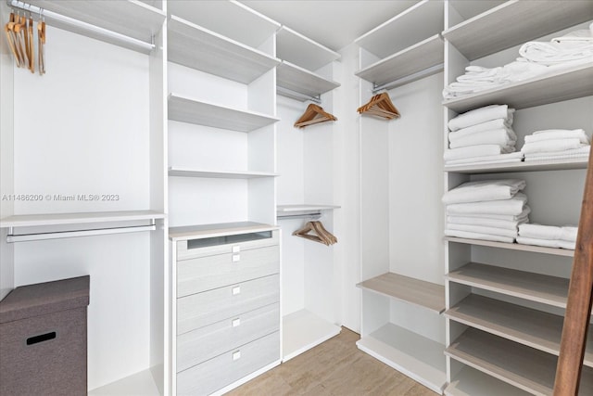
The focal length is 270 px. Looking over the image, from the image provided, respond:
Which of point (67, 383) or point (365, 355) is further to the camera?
point (365, 355)

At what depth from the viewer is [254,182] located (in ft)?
7.23

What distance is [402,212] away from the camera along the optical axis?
237cm

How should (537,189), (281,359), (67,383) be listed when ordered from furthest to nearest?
(281,359) > (537,189) > (67,383)

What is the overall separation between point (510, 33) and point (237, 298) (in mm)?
2322

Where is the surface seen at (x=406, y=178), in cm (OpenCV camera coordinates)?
(97, -17, 234)

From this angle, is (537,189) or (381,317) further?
(381,317)

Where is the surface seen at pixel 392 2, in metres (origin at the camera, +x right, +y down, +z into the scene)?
(0.66, -1.34, 1.82)

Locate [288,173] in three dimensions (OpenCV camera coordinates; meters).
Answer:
(-0.08, -0.24, 2.63)

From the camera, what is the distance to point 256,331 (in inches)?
72.4

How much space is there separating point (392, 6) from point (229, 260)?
207cm

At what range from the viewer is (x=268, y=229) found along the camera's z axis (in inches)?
75.0

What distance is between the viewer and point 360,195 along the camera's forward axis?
2.23 meters

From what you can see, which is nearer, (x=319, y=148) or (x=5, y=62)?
(x=5, y=62)

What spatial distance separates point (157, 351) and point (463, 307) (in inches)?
77.5

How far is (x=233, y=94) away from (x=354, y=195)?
134cm

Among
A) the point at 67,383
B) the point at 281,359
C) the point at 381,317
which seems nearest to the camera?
the point at 67,383

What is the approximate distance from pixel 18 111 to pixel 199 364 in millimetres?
1731

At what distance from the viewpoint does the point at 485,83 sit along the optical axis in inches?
58.9

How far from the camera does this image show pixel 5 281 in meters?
1.28

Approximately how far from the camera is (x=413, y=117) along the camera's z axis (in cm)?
227

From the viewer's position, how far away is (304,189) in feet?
9.03

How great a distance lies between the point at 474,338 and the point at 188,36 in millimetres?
2620
